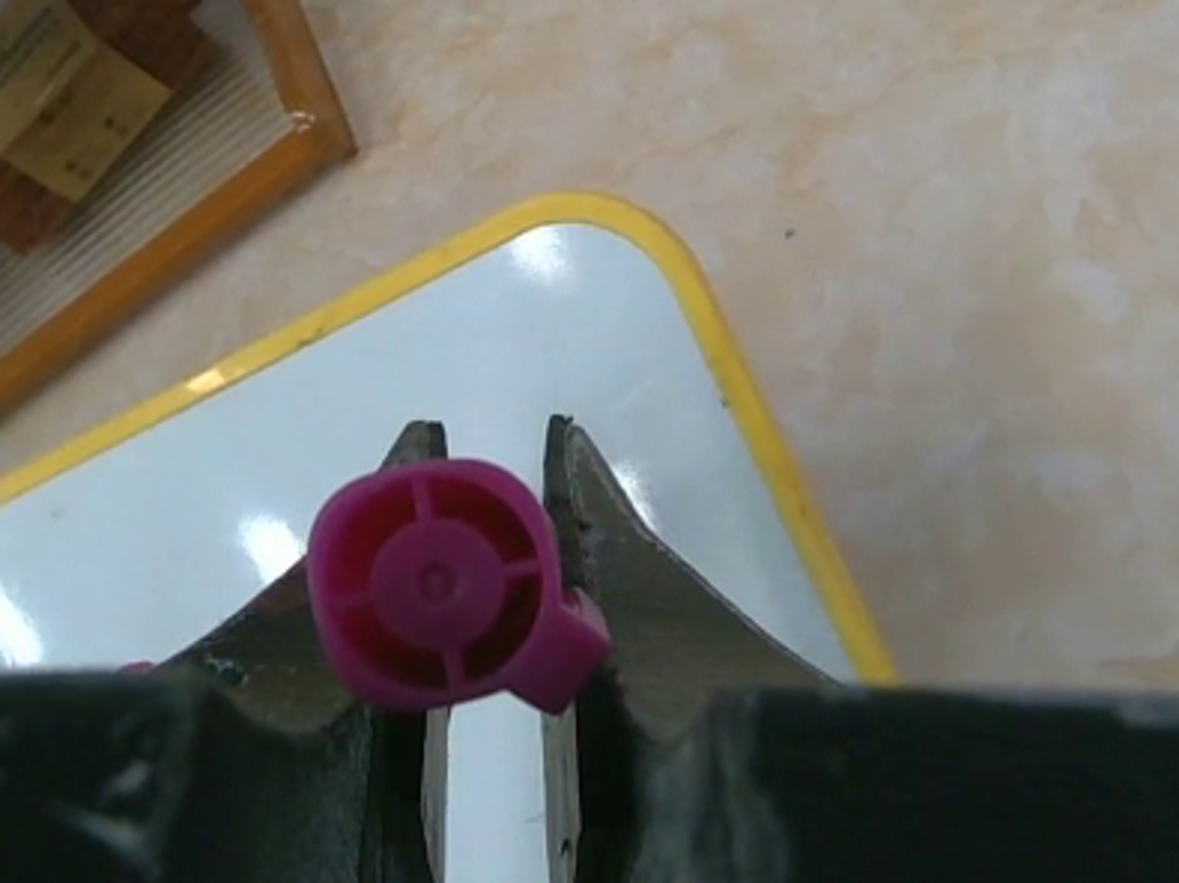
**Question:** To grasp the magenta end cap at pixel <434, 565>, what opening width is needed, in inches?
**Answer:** 0.6 in

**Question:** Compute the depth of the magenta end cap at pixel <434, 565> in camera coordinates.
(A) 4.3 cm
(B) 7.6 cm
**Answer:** B

